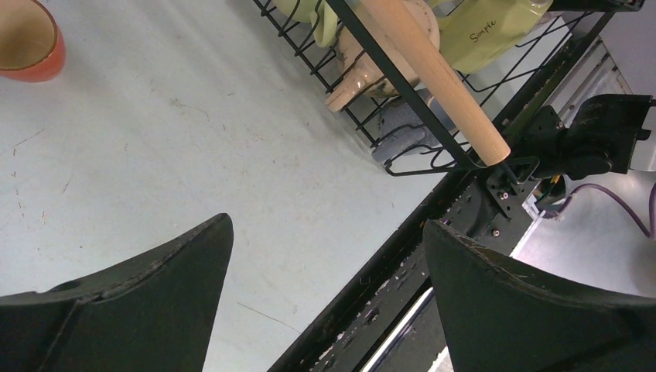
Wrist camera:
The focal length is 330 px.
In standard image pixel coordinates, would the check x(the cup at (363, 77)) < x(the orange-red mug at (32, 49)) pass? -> no
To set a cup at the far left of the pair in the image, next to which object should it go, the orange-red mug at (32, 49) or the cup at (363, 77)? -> the orange-red mug
